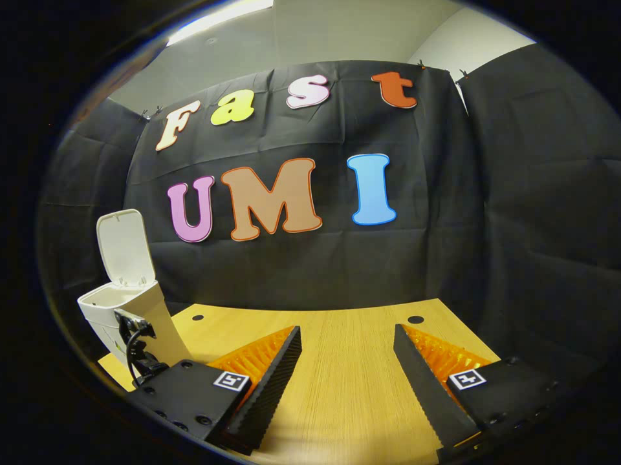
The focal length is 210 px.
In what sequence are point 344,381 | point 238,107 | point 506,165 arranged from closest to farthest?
1. point 344,381
2. point 506,165
3. point 238,107

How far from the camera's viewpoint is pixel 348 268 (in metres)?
0.776

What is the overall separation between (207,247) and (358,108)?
92.0 centimetres

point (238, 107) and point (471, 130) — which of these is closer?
point (471, 130)

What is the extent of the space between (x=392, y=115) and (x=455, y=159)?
33.9cm

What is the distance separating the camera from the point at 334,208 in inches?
30.32

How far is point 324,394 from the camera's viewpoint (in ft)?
1.042

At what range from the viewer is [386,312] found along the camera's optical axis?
67.6 centimetres

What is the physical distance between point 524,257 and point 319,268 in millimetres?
830

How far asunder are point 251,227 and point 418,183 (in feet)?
2.213

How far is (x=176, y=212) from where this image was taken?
0.843 m

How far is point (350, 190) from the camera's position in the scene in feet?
2.494

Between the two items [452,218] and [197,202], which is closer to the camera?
[452,218]

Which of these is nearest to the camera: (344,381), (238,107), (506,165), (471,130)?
(344,381)

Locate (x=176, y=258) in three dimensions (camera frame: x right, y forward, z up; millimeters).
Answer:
(-646, 856, -114)

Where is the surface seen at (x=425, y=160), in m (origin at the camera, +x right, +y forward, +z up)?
(0.440, 0.716, 0.342)

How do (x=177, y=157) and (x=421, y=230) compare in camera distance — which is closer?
(x=421, y=230)

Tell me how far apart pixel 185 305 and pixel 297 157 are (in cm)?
93.0

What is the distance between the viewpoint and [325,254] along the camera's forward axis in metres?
0.784

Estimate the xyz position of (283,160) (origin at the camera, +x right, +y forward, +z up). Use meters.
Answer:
(-0.110, 0.782, 0.318)

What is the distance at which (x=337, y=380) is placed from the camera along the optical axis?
14.39 inches

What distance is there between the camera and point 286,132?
78.4cm

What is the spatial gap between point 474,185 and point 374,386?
0.918 m
